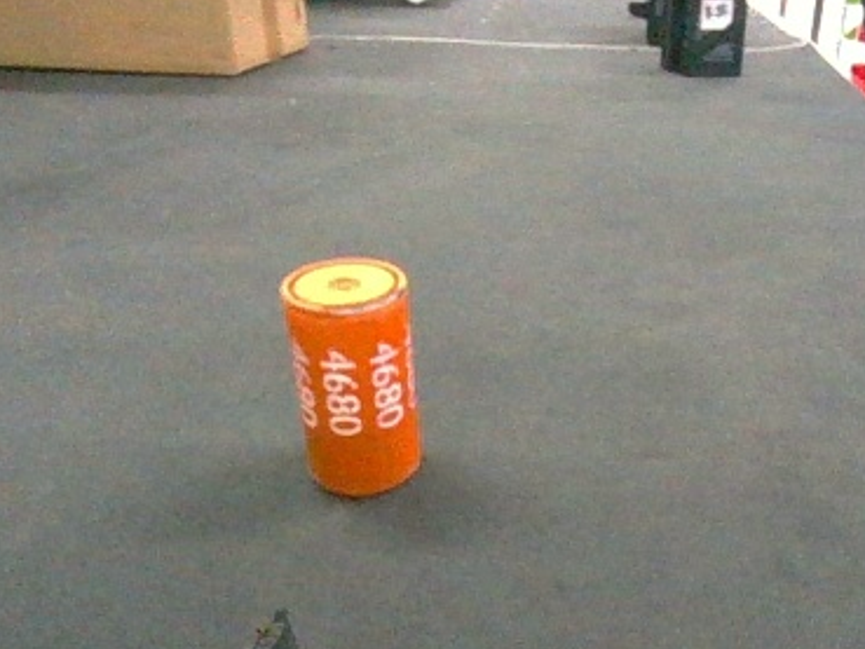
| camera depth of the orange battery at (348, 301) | 13 in. |
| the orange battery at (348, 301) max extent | 4 in. |
